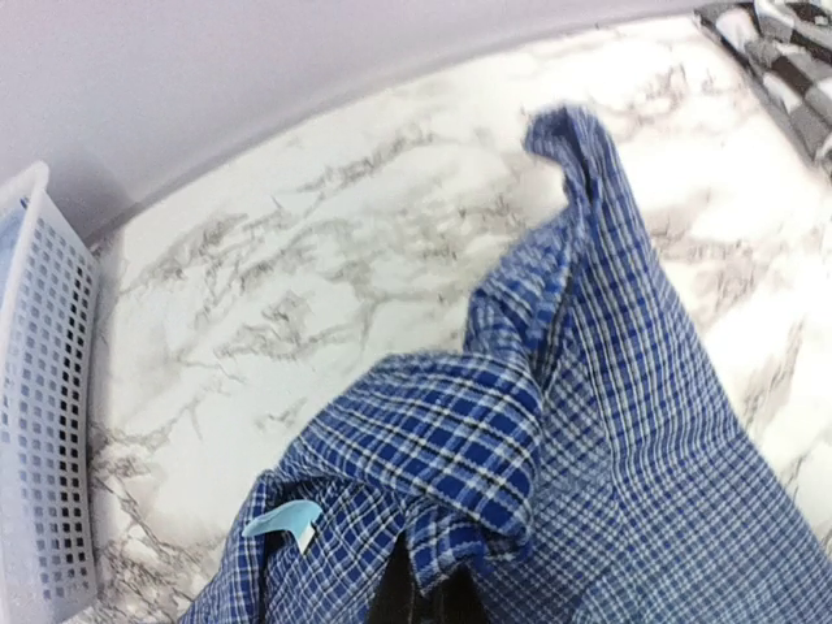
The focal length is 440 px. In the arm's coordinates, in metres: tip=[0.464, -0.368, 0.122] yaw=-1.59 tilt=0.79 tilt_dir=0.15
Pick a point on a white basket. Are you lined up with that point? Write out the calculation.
White basket: at (56, 289)
Going straight down, the gripper lands at: (471, 508)
Error right in the picture ≈ -0.274 m
Error up in the picture ≈ 0.124 m
Picture right, in the arm's axes = (cos(yaw), sin(yaw)) = (cos(-1.59), sin(-1.59)) = (-0.019, -1.000)
Picture up, in the arm's axes = (-sin(yaw), cos(yaw)) = (1.000, -0.019)
Move = error right × picture right + error up × picture up = -0.274 × (-0.019, -1.000) + 0.124 × (1.000, -0.019) = (0.129, 0.272) m
New position = tip + move = (0.464, -0.368) + (0.129, 0.272) = (0.593, -0.096) m
Length of the move = √(0.129² + 0.272²) = 0.301 m
Lined up (within 0.02 m)? 0.301 ≥ 0.02, so no
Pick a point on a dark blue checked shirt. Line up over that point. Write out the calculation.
Dark blue checked shirt: at (570, 458)
Going straight down, the gripper lands at: (471, 508)
Error right in the picture ≈ 0.046 m
Error up in the picture ≈ 0.022 m
Picture right, in the arm's axes = (cos(yaw), sin(yaw)) = (cos(-1.59), sin(-1.59)) = (-0.019, -1.000)
Picture up, in the arm's axes = (-sin(yaw), cos(yaw)) = (1.000, -0.019)
Move = error right × picture right + error up × picture up = 0.046 × (-0.019, -1.000) + 0.022 × (1.000, -0.019) = (0.021, -0.046) m
New position = tip + move = (0.464, -0.368) + (0.021, -0.046) = (0.485, -0.414) m
Length of the move = √(0.021² + (-0.046)²) = 0.051 m
Lined up already (within 0.02 m)? 0.051 ≥ 0.02, so no
